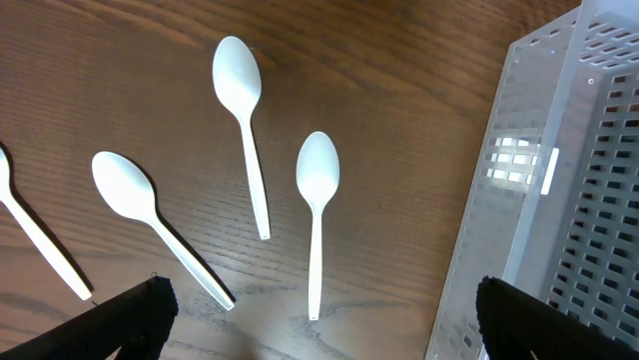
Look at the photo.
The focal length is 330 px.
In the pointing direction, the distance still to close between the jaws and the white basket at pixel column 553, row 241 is 18.8 centimeters.
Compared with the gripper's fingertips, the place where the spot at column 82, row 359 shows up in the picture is lower.
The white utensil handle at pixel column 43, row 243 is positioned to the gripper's left.
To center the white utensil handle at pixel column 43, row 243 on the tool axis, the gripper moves 22.5 centimeters left and 8.8 centimeters down.
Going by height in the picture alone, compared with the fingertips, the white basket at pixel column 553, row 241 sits higher.
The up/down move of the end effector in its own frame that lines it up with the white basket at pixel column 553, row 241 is 12.1 centimeters down.
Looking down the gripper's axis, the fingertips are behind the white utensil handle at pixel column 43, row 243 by 14.0 centimeters.
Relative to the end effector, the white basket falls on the right.
